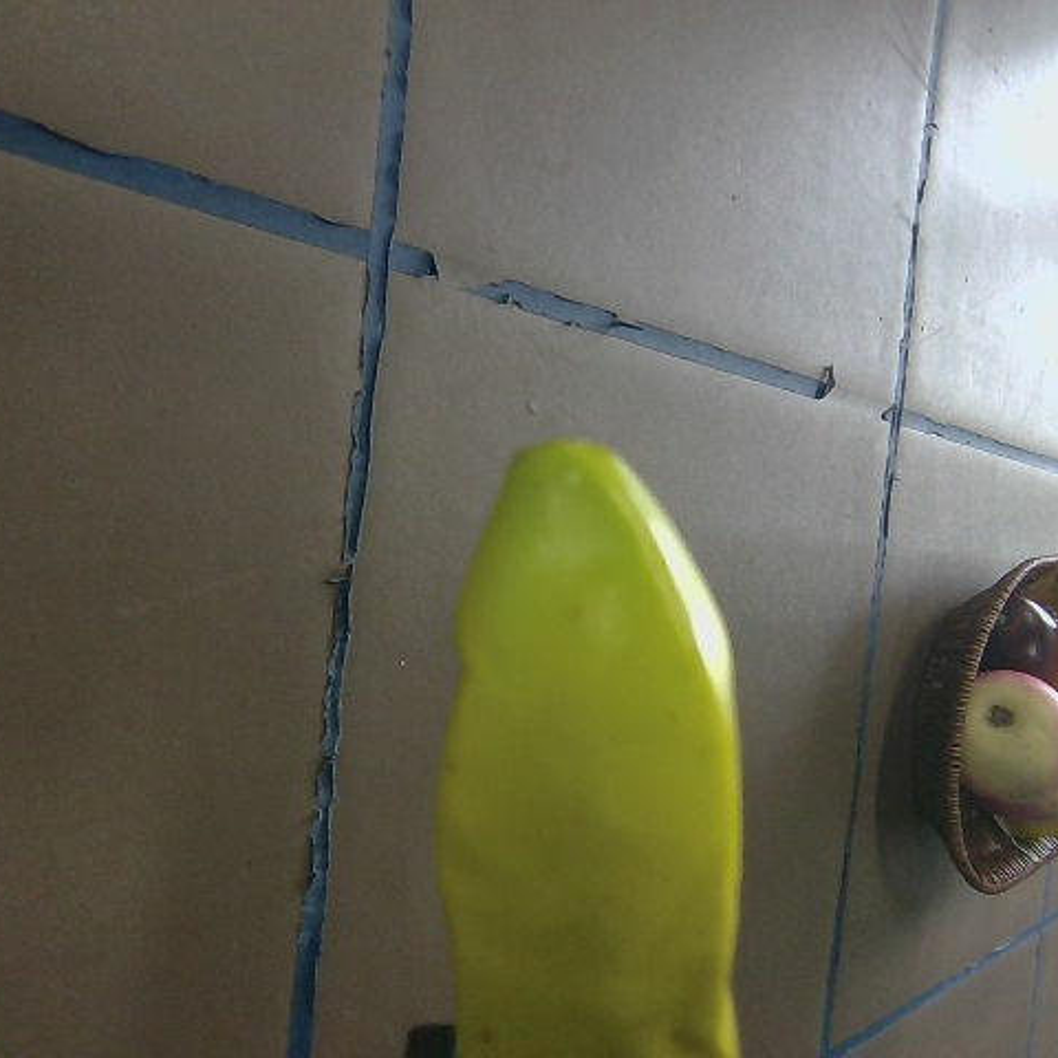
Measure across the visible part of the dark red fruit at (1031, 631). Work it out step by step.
Real size ≈ 4.4 cm
Opposite edges: (1022, 671), (1038, 605)
Size in the image = √((1038 − 1022)² + (671 − 605)²) = 68 px
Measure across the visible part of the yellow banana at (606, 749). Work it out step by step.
Real size ≈ 3.4 cm
Opposite edges: (446, 749), (737, 749)
Size in the image = 737 − 446 = 291 px
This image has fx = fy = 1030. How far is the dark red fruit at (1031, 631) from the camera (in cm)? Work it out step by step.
Distance = focal length × real size ÷ size in the image = 1030 × 4.4 ÷ 68 = 66.6 cm
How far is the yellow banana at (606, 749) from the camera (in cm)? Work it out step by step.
Distance = focal length × real size ÷ size in the image = 1030 × 3.4 ÷ 291 = 12.0 cm
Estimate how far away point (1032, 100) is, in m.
0.724
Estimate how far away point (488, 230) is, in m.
0.375
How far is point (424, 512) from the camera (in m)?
0.366
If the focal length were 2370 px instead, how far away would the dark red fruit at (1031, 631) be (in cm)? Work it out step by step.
Distance = focal length × real size ÷ size in the image = 2370 × 4.4 ÷ 68 = 153.4 cm
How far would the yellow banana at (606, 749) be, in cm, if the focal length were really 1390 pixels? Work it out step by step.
Distance = focal length × real size ÷ size in the image = 1390 × 3.4 ÷ 291 = 16.2 cm
